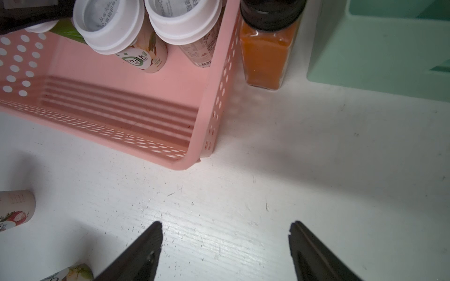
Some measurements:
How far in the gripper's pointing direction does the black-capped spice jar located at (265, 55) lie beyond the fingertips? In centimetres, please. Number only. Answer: 8.6
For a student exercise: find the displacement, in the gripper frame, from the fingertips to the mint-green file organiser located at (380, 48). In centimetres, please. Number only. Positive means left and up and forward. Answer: -11.7, 9.2, 7.4
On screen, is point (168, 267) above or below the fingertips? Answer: below
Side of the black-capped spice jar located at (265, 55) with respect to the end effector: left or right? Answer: right
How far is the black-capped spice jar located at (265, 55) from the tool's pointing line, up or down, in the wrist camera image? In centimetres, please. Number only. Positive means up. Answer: 8.7
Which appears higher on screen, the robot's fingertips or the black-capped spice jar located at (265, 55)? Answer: the black-capped spice jar located at (265, 55)
